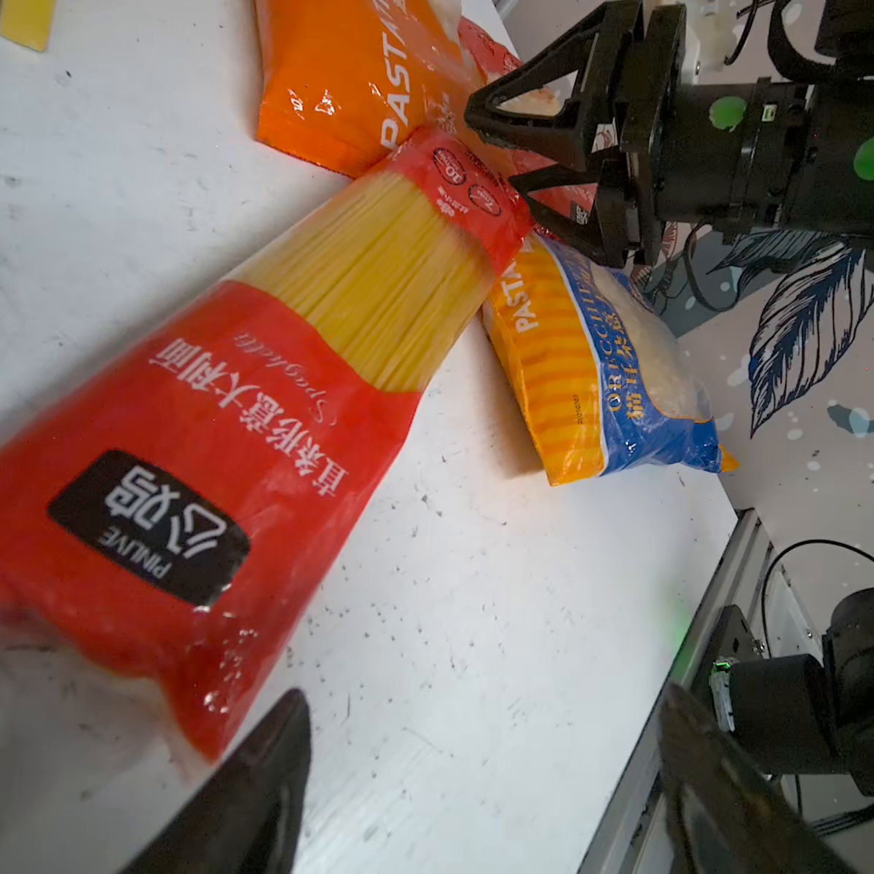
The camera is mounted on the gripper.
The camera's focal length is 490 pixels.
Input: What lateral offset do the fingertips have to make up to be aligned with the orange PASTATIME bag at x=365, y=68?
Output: Left 5.7 cm.
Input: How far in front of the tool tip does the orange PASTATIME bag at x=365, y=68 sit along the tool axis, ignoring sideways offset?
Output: ~24.8 cm.
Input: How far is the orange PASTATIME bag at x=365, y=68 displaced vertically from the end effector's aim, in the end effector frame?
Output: Up 12.9 cm.
